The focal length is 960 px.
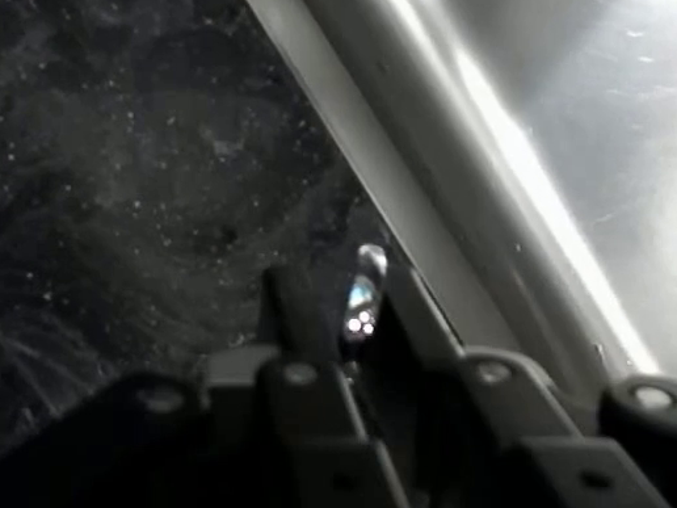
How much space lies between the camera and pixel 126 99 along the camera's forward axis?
9.76 inches

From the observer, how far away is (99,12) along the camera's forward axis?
0.783 feet

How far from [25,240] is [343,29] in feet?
0.454

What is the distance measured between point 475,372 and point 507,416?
0.011m

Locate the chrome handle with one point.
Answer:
(365, 290)

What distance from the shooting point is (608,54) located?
0.377 meters

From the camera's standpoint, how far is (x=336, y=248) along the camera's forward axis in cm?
26.3

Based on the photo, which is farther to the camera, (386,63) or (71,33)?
(386,63)

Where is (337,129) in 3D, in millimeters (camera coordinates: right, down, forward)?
(-1, -33, 256)

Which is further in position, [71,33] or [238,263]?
[238,263]

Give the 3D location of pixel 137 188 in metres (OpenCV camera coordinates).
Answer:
(-0.055, -0.018, 0.258)

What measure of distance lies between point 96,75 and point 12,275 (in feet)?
0.221

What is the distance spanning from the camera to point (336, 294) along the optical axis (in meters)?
0.268

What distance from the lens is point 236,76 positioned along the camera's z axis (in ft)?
0.802

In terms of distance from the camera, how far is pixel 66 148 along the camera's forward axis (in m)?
0.254

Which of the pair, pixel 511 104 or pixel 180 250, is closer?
pixel 180 250

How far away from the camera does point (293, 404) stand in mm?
122

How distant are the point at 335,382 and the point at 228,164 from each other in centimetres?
13.5
